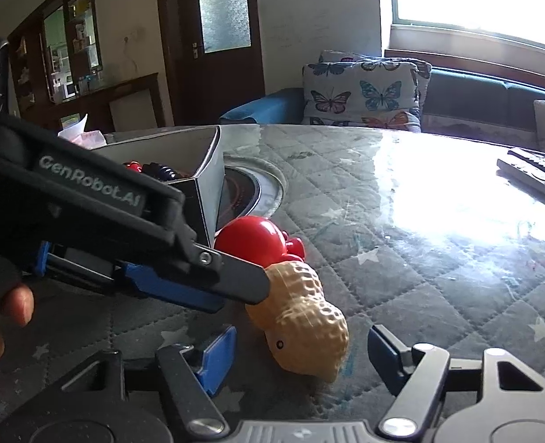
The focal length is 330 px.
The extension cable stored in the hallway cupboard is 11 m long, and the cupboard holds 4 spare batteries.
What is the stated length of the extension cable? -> 11 m
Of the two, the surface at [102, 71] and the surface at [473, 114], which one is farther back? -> the surface at [102, 71]
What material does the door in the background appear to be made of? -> It appears to be made of dark wood with a glass panel.
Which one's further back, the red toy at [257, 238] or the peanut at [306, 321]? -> the red toy
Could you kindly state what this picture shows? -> The picture shows a black gripper positioned near a tan, bumpy object and a red object on a covered table in a furnished room.
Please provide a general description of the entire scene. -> A black gripper reaches over a table with a quilted, star-patterned grey covering, on which a tan, peanut-shaped object and a glossy red object rest beside an open box. In the background there is a blue sofa with butterfly-patterned cushions, along with a dark wooden door and a bright window.
